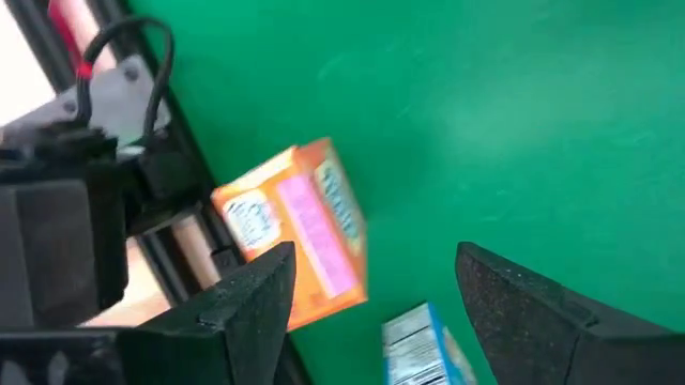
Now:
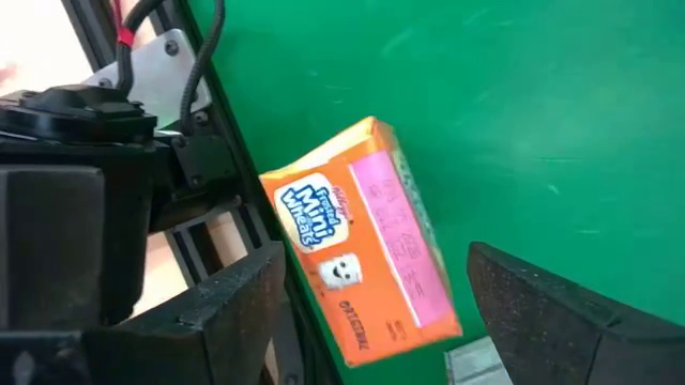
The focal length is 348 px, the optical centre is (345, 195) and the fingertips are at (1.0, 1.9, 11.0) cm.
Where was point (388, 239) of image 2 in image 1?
[308, 236]
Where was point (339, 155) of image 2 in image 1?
[269, 179]
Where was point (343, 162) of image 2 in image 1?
[271, 183]
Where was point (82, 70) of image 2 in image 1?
[45, 93]
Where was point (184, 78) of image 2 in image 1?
[144, 102]
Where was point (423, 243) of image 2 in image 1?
[335, 237]
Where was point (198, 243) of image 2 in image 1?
[165, 244]
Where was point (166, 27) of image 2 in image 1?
[125, 53]
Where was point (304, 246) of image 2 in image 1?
[247, 244]
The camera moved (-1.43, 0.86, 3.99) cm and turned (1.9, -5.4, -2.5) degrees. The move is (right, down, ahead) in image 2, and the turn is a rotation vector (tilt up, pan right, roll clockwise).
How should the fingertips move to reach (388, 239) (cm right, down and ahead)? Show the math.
In image 1: (308, 236)
Lens distortion: small
With the camera's turn undone = (308, 236) rotated by (-1.9, 5.4, 2.5) degrees = (339, 247)
Shift in x = 339 - 388 = -49 px
Pixels from centre = 339 - 345 = -6 px
Depth = (focal length * move right - pixels from centre * move ahead) / shift = (348 * (-1.43) - (-6) * 3.99) / (-49) = (-497.64 - (-23.94)) / (-49) = -473.7 / (-49) = 9.7 cm
Right of the camera = (x - centre x) * depth / focal length = (388 - 345) * 9.7 / 348 = 1.2 cm
Down from the camera = (y - centre y) * depth / focal length = (239 - 195) * 9.7 / 348 = 1.2 cm
From the fingertips = (right, down, depth) - fingertips = (1.2, 1.2, 9.7) - (1.0, 1.9, 11.0) = (0.2, -0.7, -1.3) cm
Between the fingers? maybe
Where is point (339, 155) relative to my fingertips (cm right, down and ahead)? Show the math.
In image 1: (269, 179)
Lens distortion: small
With the camera's turn undone = (269, 179) rotated by (-1.9, 5.4, 2.5) degrees = (303, 188)
Shift in x = 303 - 339 = -36 px
Pixels from centre = 303 - 345 = -42 px
Depth = (focal length * move right - pixels from centre * move ahead) / shift = (348 * (-1.43) - (-42) * 3.99) / (-36) = (-497.64 - (-167.58)) / (-36) = -330.06 / (-36) = 9.2 cm
Right of the camera = (x - centre x) * depth / focal length = (339 - 345) * 9.2 / 348 = -0.2 cm
Down from the camera = (y - centre y) * depth / focal length = (155 - 195) * 9.2 / 348 = -1.1 cm
From the fingertips = (right, down, depth) - fingertips = (-0.2, -1.1, 9.2) - (1.0, 1.9, 11.0) = (-1.2, -3.0, -1.8) cm
Between the fingers? no
